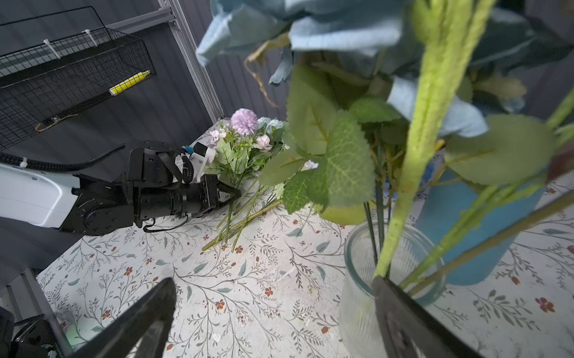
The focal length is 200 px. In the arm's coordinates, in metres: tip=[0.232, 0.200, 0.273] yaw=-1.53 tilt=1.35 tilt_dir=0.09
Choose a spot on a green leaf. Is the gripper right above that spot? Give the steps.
Green leaf: pixel (511, 132)
Spot straight below the gripper: below the image
Gap right in the image ≈ 0.118 m
Gap up in the image ≈ 0.040 m
Image right, in the arm's axes = (cos(yaw), sin(yaw)) = (cos(-1.53), sin(-1.53)) = (0.041, -0.999)
Image up, in the arm's axes = (-sin(yaw), cos(yaw)) = (0.999, 0.041)
Move = gap right × image right + gap up × image up = 0.118 × (0.041, -0.999) + 0.040 × (0.999, 0.041) = (0.045, -0.116) m
Goal = tip + move = (0.232, 0.200) + (0.045, -0.116) = (0.277, 0.084) m
Distance to move = √(0.045² + (-0.116)²) = 0.124 m
Lined up (within 0.02 m)? 0.124 ≥ 0.02, so no
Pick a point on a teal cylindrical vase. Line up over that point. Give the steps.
Teal cylindrical vase: pixel (479, 267)
Spot straight below the gripper: below the image
Gap right in the image ≈ 0.222 m
Gap up in the image ≈ 0.082 m
Image right, in the arm's axes = (cos(yaw), sin(yaw)) = (cos(-1.53), sin(-1.53)) = (0.041, -0.999)
Image up, in the arm's axes = (-sin(yaw), cos(yaw)) = (0.999, 0.041)
Move = gap right × image right + gap up × image up = 0.222 × (0.041, -0.999) + 0.082 × (0.999, 0.041) = (0.091, -0.218) m
Goal = tip + move = (0.232, 0.200) + (0.091, -0.218) = (0.323, -0.018) m
Distance to move = √(0.091² + (-0.218)²) = 0.236 m
Lined up to begin with (within 0.02 m)? 0.236 ≥ 0.02, so no
